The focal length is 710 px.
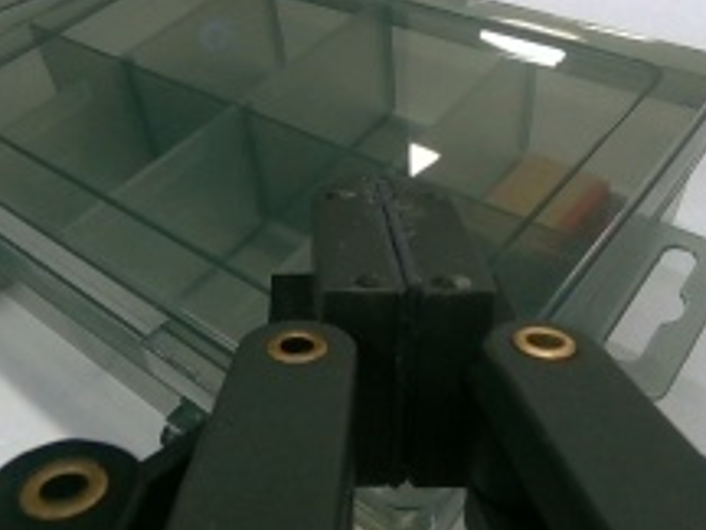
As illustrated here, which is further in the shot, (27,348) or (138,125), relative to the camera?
(138,125)

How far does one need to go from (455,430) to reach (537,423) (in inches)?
0.93

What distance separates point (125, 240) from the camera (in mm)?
164

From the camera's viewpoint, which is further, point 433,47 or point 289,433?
point 433,47

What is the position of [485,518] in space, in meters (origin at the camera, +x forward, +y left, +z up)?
(0.078, -0.014, -0.027)

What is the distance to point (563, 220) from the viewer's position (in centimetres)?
14.2

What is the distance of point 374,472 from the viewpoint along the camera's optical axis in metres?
0.087

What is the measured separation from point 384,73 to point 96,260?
11.6 centimetres

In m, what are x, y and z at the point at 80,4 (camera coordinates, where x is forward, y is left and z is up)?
(0.236, 0.093, 0.088)

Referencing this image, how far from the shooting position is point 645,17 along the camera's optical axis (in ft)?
0.885

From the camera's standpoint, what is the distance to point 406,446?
0.086 metres

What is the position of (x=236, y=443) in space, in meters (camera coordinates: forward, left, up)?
(0.059, 0.010, -0.015)

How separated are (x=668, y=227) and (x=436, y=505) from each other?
0.273ft

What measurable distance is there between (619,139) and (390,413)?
0.107 m

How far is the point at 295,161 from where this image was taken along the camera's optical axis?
0.181m

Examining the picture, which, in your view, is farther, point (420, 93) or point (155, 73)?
point (420, 93)

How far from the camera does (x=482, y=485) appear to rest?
0.266ft

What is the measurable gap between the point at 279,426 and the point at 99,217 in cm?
11.4

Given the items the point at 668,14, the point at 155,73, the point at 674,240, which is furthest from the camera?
the point at 668,14

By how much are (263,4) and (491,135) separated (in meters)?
0.104

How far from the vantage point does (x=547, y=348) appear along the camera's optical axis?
0.235 feet

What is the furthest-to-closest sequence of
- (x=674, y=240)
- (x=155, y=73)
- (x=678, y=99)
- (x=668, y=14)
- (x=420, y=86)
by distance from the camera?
(x=668, y=14)
(x=420, y=86)
(x=155, y=73)
(x=678, y=99)
(x=674, y=240)

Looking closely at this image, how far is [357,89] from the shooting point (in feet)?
0.700
